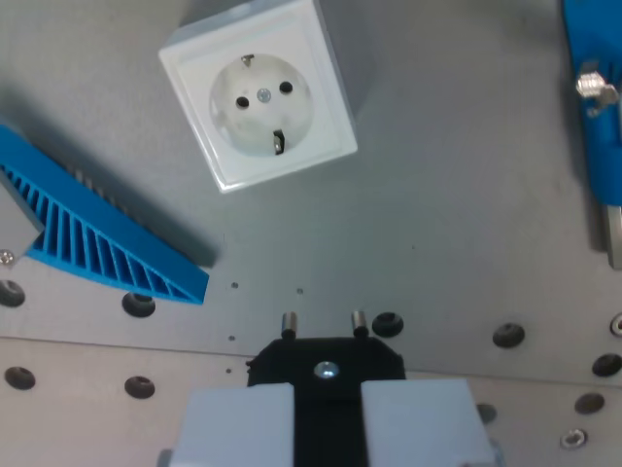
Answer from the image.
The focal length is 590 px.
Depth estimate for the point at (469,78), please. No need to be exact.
27 cm.

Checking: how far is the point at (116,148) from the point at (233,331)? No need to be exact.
12 cm.

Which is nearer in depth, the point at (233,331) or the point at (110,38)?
The point at (110,38).

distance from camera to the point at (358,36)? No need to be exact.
26 cm.

